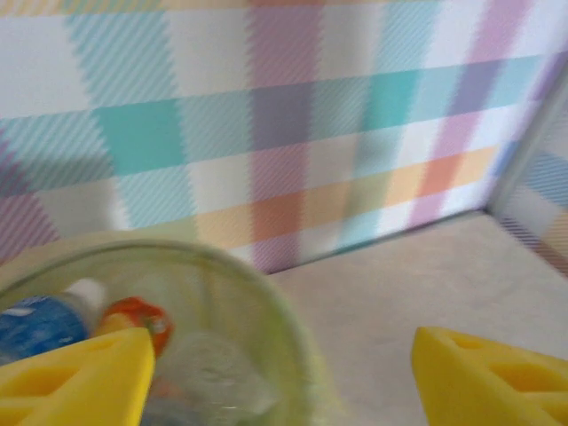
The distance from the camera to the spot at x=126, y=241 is 30.2 cm.
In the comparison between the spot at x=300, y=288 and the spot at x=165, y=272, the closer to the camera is the spot at x=165, y=272.
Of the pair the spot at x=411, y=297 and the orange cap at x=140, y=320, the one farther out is the spot at x=411, y=297.
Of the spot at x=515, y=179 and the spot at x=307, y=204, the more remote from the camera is the spot at x=515, y=179.
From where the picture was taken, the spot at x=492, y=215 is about 83.3 cm away.
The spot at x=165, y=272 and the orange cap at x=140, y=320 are 4.6 cm apart.
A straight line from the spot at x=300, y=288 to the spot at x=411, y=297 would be 19.7 cm long.
